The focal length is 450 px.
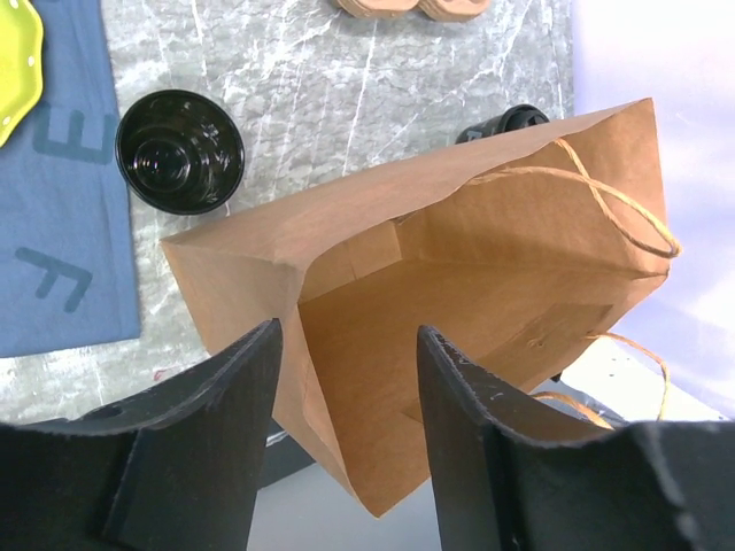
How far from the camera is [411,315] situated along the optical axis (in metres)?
0.382

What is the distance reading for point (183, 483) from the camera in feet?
0.237

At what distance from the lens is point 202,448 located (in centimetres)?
8.0

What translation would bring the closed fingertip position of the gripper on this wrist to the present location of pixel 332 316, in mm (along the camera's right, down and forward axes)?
(-27, 19, 287)

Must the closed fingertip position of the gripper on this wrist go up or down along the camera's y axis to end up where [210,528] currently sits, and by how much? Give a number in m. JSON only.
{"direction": "down", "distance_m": 0.030}

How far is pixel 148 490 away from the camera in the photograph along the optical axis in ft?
0.202

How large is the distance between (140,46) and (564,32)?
24.85 inches

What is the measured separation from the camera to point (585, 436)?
0.204 feet

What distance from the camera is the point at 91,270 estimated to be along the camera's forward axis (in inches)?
14.88

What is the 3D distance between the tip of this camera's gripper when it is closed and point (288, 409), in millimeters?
79

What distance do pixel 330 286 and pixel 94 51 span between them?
12.07 inches

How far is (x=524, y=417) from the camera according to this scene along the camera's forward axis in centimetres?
7.5

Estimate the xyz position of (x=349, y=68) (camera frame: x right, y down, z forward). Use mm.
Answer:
(-18, -236, 501)

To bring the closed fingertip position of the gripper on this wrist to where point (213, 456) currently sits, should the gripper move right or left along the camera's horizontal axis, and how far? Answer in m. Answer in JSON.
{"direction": "left", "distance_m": 0.023}

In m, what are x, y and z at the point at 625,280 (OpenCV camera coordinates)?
(0.184, 0.002, 0.316)

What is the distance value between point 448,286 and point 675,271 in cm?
51.1

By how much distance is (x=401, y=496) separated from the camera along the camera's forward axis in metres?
0.197

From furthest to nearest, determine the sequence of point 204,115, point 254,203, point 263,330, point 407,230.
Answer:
point 407,230 > point 254,203 > point 204,115 > point 263,330

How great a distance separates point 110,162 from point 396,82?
33.0cm

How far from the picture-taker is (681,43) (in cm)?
63.6

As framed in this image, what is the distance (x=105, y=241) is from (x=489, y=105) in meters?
0.515

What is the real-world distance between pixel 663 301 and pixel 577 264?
509 millimetres

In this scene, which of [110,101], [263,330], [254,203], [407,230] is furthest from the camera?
[407,230]

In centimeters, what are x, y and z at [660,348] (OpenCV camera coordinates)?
(50.5, 12.0, 76.1)

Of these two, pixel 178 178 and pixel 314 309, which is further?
pixel 314 309

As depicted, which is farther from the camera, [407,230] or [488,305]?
[407,230]
